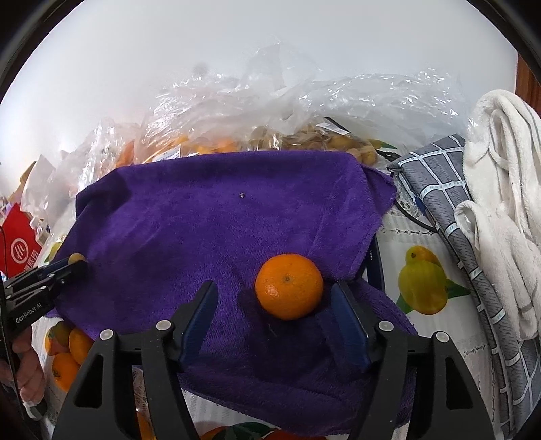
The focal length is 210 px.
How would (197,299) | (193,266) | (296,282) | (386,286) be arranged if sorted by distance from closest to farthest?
(197,299) < (296,282) < (386,286) < (193,266)

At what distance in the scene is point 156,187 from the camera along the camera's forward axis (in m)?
0.237

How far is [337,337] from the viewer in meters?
0.110

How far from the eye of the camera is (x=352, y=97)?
0.158m

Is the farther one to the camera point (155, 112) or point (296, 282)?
point (155, 112)

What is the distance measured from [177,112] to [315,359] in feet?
1.043

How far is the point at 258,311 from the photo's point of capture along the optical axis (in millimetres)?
131

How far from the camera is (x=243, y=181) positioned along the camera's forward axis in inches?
8.60

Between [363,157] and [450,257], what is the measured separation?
0.479 feet

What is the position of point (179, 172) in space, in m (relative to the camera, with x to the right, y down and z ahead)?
(-0.115, -0.071, 0.227)

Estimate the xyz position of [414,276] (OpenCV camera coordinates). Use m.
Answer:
(0.112, 0.037, 0.137)

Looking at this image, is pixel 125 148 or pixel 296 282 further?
pixel 125 148

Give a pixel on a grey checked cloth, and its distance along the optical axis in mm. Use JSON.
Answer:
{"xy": [450, 190], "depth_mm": 146}

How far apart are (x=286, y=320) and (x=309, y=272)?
37mm

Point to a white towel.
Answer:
[507,208]

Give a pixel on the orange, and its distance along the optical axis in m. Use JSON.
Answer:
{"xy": [288, 286], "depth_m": 0.112}

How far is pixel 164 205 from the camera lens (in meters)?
0.218

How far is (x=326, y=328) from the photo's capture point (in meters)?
0.117

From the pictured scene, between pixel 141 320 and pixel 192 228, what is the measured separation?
98mm

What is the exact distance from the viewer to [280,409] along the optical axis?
0.067m
